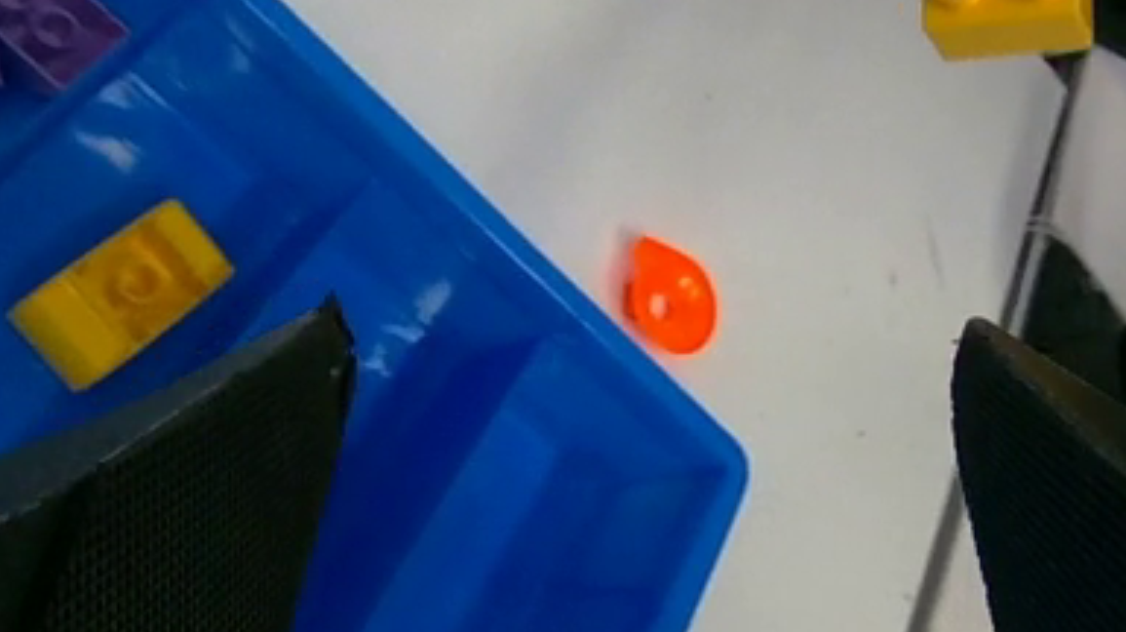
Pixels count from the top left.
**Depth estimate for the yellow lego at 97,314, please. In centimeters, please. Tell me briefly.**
Roughly 35 cm from the viewpoint.

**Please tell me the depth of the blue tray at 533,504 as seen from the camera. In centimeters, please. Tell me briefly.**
Approximately 46 cm.

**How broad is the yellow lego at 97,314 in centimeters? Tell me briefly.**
Probably around 3 cm.

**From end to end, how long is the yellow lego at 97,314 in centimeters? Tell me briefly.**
About 6 cm.

